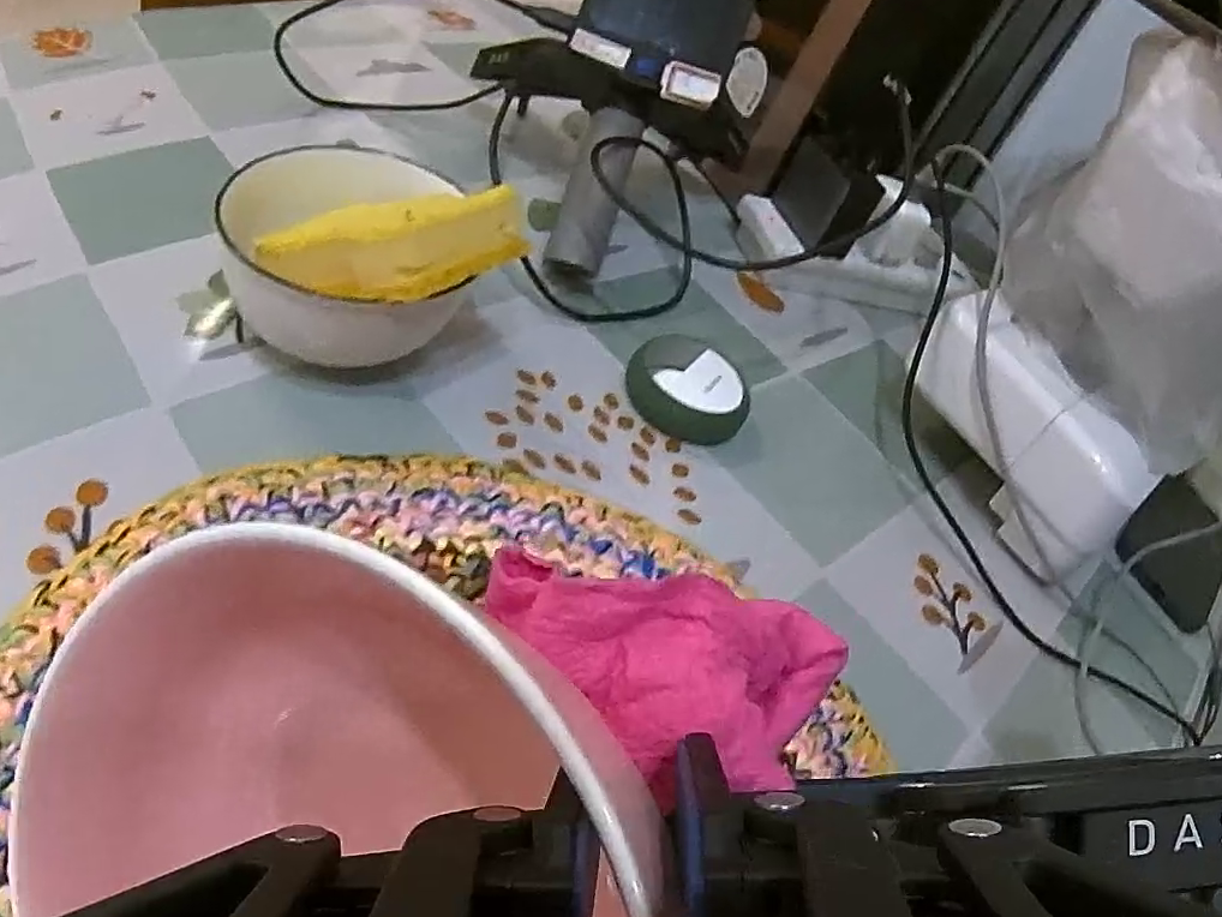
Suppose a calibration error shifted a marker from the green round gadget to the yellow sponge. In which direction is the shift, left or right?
left

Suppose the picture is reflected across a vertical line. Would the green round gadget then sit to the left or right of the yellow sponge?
left

